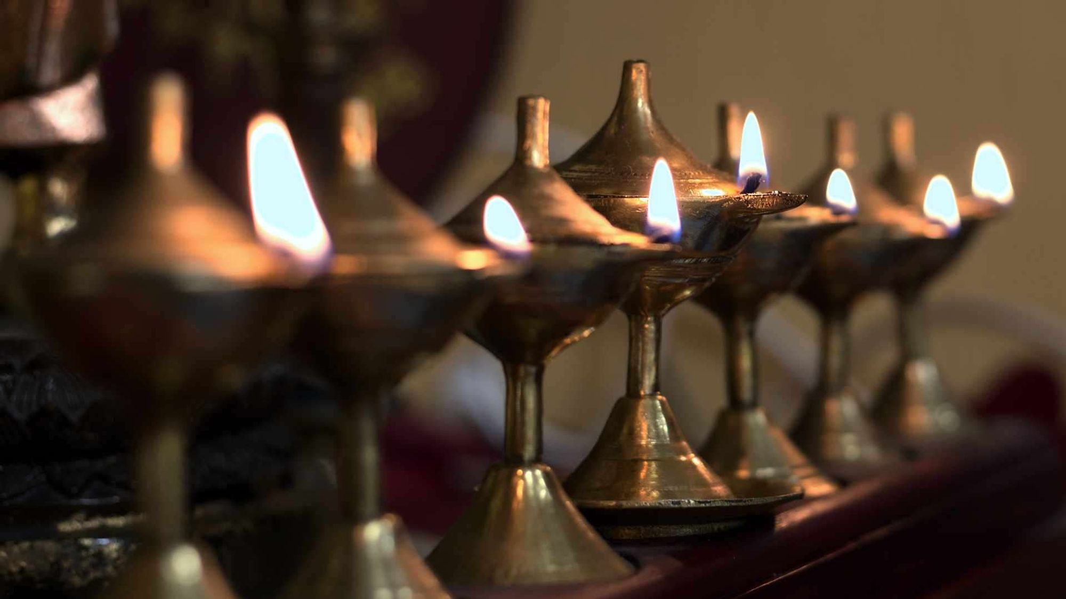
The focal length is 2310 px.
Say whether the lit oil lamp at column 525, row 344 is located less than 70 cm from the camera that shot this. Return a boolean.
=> true
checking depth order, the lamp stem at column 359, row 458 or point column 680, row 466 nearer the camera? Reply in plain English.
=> The lamp stem at column 359, row 458 is closer.
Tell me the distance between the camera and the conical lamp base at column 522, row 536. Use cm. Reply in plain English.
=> Approximately 57 cm.
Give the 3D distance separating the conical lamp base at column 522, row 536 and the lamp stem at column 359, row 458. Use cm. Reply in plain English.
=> I'd say 8 cm.
